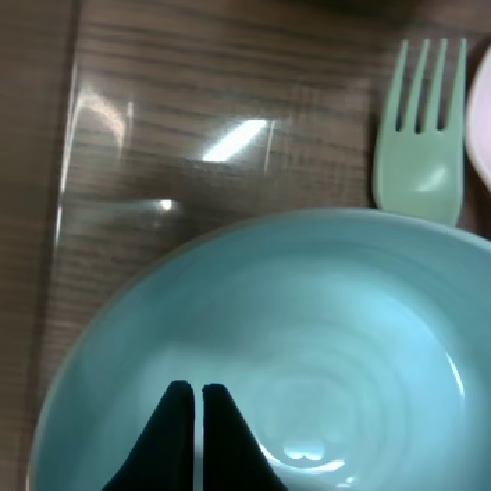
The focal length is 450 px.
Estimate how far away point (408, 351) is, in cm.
12.6
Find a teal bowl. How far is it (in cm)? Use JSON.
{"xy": [424, 373], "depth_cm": 12.6}
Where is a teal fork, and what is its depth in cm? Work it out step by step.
Pixel: (417, 157)
Endpoints: (378, 130), (462, 132)
Size in the image = √((462 - 378)² + (132 - 130)²) = 84 px
True size ≈ 2.3 cm
Depth = focal length × true size / size in the image = 450 × 2.3 / 84 = 12.3 cm
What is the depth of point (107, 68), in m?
0.134
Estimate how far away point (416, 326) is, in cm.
12.6
